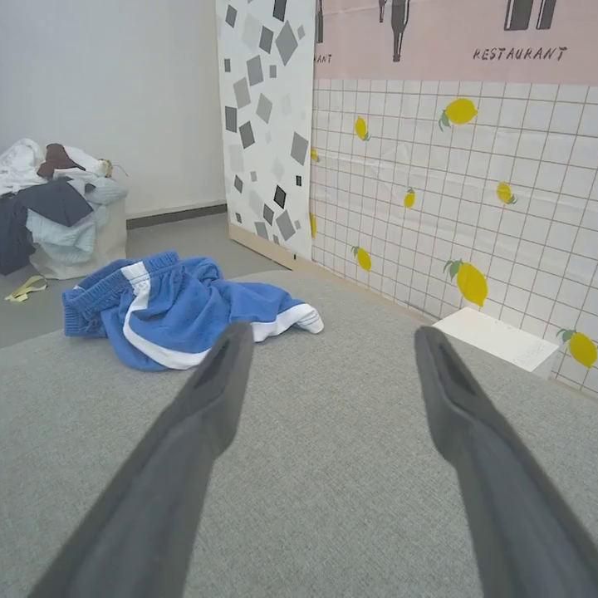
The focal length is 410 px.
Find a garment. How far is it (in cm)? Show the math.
Position in the image: (157, 301)
Opposite edges: (64, 328), (286, 292)
Apparent size = sqrt((286 - 64)^2 + (328 - 292)^2) = 225 px
Physical size: about 22.2 cm
Depth = focal length * physical size / apparent size = 410 * 22.2 / 225 = 40.5 cm
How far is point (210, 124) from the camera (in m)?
1.906
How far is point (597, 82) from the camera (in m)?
0.653
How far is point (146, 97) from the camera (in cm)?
170.4
